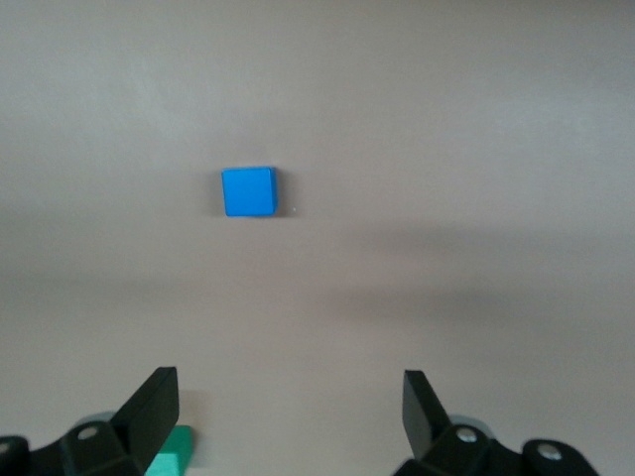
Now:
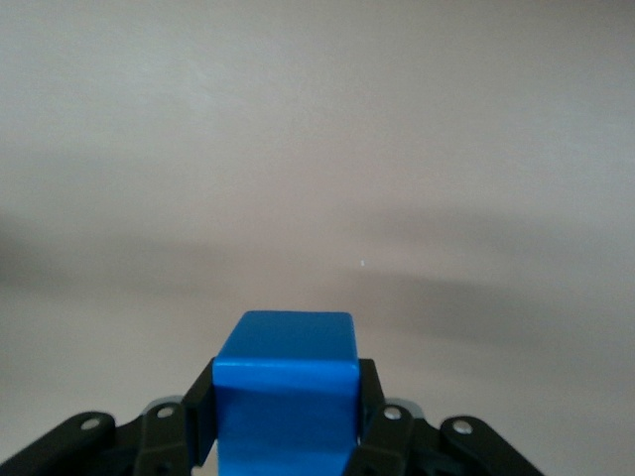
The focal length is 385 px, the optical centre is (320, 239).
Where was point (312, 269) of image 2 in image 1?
[252, 220]
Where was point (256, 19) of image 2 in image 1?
[185, 22]
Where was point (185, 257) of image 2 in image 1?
[146, 222]
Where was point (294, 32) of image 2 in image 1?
[216, 30]
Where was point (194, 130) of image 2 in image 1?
[145, 115]
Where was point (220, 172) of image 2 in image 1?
[169, 147]
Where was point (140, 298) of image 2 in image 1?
[111, 263]
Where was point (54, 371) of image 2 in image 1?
[39, 339]
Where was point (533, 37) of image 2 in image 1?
[397, 20]
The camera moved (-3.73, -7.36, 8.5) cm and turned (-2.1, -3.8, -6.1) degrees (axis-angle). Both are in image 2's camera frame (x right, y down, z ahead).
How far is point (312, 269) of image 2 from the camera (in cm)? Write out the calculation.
In image 1: (252, 220)
Lens distortion: small
Without the rotation = (252, 220) rotated by (2.1, 3.8, 6.1) degrees = (281, 200)
Disparity in y = 200 − 269 = -69 px
Pixels from centre = 200 − 239 = -39 px
Depth = (focal length × move down − pixels from centre × move ahead) / disparity = (385 × (-7.36) − (-39) × 8.5) / (-69) = (-2833.6 − (-331.5)) / (-69) = -2502.1 / (-69) = 36.3 cm
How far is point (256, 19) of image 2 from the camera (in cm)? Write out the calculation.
In image 1: (185, 22)
Lens distortion: small
Without the rotation = (185, 22) rotated by (2.1, 3.8, 6.1) degrees = (235, -5)
Disparity in y = -5 − 19 = -24 px
Pixels from centre = -5 − 239 = -244 px
Depth = (focal length × move down − pixels from centre × move ahead) / disparity = (385 × (-7.36) − (-244) × 8.5) / (-24) = (-2833.6 − (-2074)) / (-24) = -759.6 / (-24) = 31.7 cm
